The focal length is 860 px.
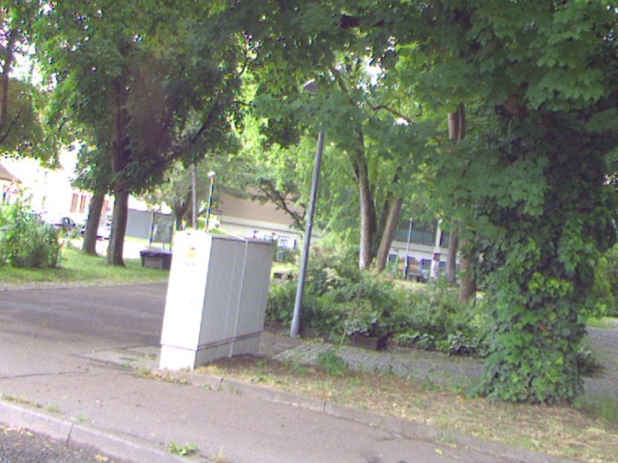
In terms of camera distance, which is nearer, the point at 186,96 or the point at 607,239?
the point at 607,239

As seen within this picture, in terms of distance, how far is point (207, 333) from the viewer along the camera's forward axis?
846 cm

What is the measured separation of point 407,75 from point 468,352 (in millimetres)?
8657

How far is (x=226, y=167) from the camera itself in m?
55.8

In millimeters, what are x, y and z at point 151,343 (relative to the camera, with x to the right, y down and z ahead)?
(-2055, 1391, 11108)

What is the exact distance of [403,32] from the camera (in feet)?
25.6

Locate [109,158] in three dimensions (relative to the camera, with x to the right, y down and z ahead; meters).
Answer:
(-6.37, -2.23, 27.04)

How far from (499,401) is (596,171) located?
7.90ft

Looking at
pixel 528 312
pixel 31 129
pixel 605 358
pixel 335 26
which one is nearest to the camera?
pixel 335 26

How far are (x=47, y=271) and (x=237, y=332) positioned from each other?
41.0ft

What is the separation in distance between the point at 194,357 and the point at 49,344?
2.13 meters

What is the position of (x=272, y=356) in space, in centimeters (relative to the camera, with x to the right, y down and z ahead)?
(-49, 154, 1106)

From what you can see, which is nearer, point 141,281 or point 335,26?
point 335,26

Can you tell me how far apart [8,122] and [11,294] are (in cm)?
1876

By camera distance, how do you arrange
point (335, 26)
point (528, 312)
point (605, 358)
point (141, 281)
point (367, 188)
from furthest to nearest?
point (367, 188)
point (141, 281)
point (605, 358)
point (528, 312)
point (335, 26)

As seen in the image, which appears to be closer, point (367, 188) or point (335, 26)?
point (335, 26)

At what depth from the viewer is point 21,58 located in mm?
29319

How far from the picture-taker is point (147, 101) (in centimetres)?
2374

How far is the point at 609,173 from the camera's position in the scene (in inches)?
358

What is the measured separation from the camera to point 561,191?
8.58 metres

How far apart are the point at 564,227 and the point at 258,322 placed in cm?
362

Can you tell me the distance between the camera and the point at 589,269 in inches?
340

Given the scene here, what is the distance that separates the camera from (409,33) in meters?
7.91
